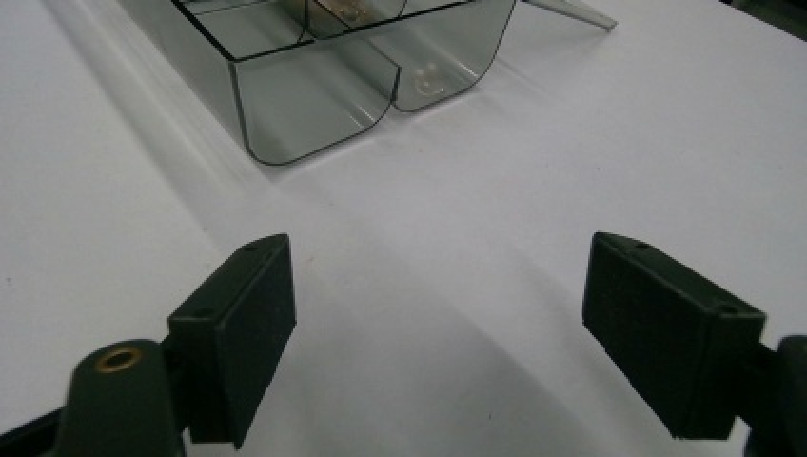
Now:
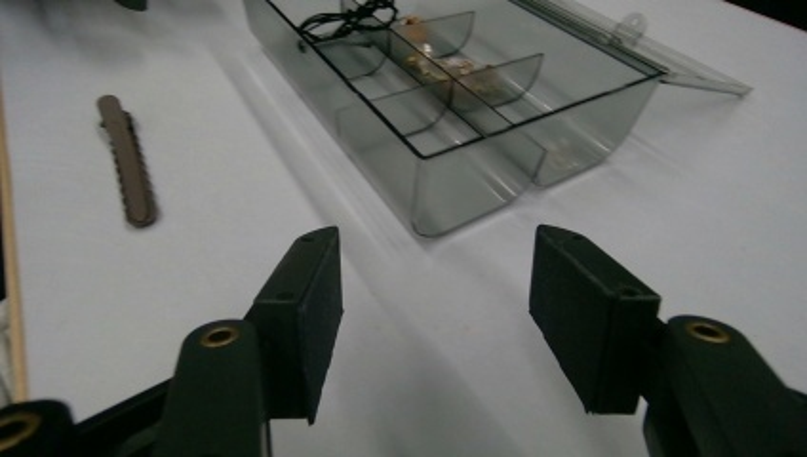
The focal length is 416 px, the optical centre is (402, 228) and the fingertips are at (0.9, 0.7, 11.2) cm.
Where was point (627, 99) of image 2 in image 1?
[487, 16]
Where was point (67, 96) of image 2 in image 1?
out of view
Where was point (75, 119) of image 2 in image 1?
out of view
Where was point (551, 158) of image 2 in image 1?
[416, 83]
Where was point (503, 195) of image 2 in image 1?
[361, 120]
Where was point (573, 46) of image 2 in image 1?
out of view
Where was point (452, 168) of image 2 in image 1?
[281, 80]
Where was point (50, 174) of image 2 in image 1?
out of view
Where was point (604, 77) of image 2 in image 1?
out of view
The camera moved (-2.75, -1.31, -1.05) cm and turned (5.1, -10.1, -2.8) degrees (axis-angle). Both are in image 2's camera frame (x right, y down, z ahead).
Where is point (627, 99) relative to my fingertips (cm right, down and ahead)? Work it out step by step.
In image 1: (487, 16)
Lens distortion: small
Without the rotation = (487, 16) rotated by (-5.1, 10.1, 2.8) degrees = (572, 57)
Shift in x = 572 − 627 = -55 px
Pixels from centre = 572 − 402 = 170 px
Depth = (focal length × move right − pixels from centre × move ahead) / shift = (416 × (-2.75) − 170 × (-1.05)) / (-55) = (-1144 − (-178.5)) / (-55) = -965.5 / (-55) = 17.6 cm
Right of the camera = (x − centre x) × depth / focal length = (627 − 402) × 17.6 / 416 = 9.5 cm
Down from the camera = (y − centre y) × depth / focal length = (99 − 228) × 17.6 / 416 = -5.5 cm
From the fingertips = (right, down, depth) − fingertips = (9.5, -5.5, 17.6) − (0.9, 0.7, 11.2) = (8.6, -6.2, 6.4) cm
Would the fingertips close on that exact spot? no
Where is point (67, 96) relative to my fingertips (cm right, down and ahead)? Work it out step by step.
In image 1: out of view, so can't triangulate
Depth by eye ≈ 21.2 cm
Right of the camera ≈ -17.3 cm
Down from the camera ≈ -6.8 cm
From the fingertips = (right, down, depth) − fingertips = (-17.3, -6.8, 21.2) − (0.9, 0.7, 11.2) = (-18.2, -7.5, 10.0) cm
Would the fingertips close on that exact spot? no
